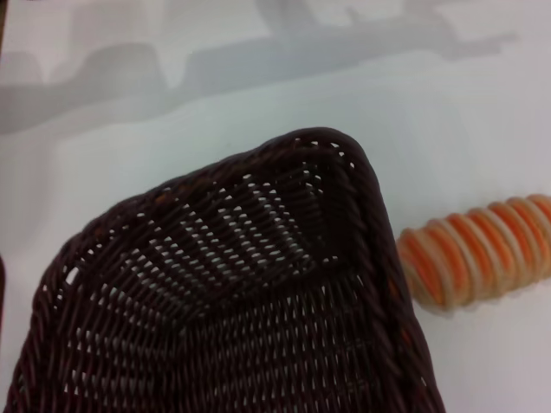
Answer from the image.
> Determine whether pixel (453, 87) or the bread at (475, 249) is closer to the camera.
the bread at (475, 249)
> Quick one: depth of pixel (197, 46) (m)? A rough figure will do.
roughly 0.48 m
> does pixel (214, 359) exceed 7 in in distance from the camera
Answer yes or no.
yes
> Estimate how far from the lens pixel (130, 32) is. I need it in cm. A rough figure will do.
roughly 48 cm
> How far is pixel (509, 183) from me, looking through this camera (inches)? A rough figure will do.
roughly 16 in
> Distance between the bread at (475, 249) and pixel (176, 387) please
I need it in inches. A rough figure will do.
roughly 8 in
